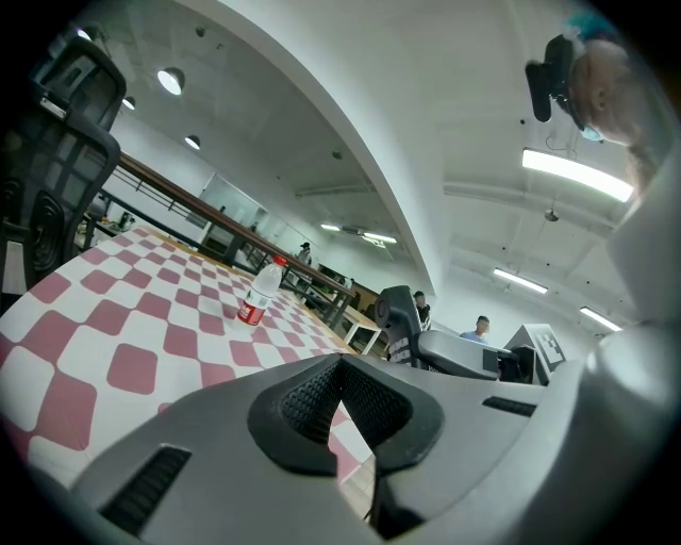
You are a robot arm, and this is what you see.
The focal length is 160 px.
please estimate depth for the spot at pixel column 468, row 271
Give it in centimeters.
approximately 378.2 centimeters
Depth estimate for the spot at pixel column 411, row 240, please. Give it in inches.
approximately 89.8 inches
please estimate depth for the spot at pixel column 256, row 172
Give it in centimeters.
approximately 407.5 centimeters
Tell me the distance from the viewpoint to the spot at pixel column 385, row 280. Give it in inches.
approximately 194.7 inches
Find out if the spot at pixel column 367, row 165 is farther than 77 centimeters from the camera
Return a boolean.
true
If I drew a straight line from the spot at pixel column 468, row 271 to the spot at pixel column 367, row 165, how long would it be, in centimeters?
approximately 422.6 centimeters
